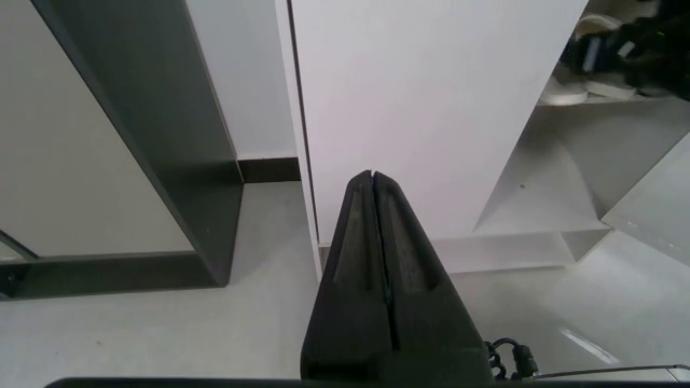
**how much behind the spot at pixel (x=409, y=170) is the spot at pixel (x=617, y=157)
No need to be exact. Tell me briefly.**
Something like 0.11 m.

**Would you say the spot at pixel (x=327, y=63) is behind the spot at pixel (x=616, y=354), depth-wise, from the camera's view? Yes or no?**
No.

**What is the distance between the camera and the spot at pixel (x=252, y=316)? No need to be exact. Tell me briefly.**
I'd say 0.69 m.

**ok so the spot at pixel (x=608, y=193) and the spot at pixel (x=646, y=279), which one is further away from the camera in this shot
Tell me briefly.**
It's the spot at pixel (x=646, y=279).

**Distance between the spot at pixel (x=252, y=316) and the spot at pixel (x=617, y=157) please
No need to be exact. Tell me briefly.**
Estimated: 0.72 m.

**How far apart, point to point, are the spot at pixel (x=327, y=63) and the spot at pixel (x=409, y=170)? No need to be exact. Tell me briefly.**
roughly 0.19 m

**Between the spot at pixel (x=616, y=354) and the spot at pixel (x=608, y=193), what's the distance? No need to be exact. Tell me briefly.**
Roughly 0.30 m in a straight line.

